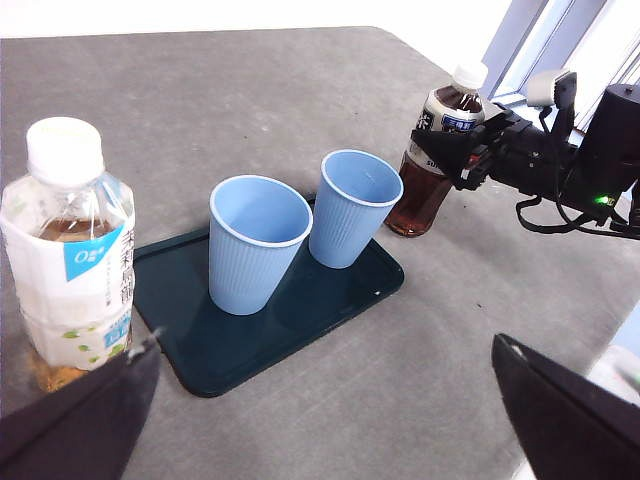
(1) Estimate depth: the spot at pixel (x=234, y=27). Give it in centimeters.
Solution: 86 cm
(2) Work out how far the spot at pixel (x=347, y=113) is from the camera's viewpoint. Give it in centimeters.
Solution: 77 cm
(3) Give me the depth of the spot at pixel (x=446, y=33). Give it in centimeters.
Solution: 138 cm
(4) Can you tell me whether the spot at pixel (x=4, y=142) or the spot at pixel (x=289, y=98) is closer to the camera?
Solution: the spot at pixel (x=4, y=142)
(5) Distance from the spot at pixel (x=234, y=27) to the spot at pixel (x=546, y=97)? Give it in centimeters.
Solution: 65 cm
